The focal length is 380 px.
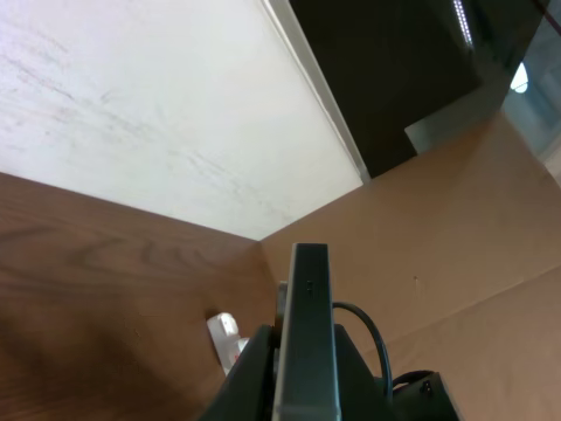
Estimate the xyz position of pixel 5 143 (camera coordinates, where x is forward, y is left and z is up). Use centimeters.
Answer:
(43.9, 30.6, 7.5)

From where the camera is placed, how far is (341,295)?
3.337 ft

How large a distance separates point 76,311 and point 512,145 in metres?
0.997

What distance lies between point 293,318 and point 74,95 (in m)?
0.429

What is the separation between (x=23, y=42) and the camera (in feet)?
1.143

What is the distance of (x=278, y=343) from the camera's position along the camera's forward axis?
86 millimetres

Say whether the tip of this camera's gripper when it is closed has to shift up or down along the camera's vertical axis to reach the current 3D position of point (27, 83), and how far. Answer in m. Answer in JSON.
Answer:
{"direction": "up", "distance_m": 0.158}

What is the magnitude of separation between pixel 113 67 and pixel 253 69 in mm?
165

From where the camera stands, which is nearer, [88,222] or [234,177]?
[88,222]

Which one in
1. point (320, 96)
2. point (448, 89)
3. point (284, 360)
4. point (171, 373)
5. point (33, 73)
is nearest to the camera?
point (284, 360)

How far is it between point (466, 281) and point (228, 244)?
0.592 meters

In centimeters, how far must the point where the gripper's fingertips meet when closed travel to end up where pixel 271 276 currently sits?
103.7

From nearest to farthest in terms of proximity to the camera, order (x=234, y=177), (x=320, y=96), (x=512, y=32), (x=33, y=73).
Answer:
1. (x=33, y=73)
2. (x=320, y=96)
3. (x=234, y=177)
4. (x=512, y=32)

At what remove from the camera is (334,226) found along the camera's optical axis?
42.17 inches

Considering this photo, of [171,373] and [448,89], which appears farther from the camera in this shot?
[448,89]

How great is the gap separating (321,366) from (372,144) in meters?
1.016

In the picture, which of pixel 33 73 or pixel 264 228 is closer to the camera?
pixel 33 73

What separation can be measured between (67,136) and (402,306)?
81.1cm

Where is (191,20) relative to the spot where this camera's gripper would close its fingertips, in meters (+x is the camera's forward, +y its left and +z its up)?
(0.297, 0.096, 0.228)

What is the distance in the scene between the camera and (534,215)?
87.0cm

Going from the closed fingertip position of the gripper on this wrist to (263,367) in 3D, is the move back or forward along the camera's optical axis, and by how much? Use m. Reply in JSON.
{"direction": "back", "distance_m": 0.024}

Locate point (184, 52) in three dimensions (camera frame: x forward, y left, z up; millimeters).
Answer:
(423, 105, 174)

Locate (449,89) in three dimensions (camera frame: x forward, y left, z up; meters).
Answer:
(0.964, -0.442, 0.316)

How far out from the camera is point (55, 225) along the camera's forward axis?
0.492 metres

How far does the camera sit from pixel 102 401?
0.426m

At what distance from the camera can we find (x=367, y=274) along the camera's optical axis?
1.001 m

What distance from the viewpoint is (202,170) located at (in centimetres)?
65.6
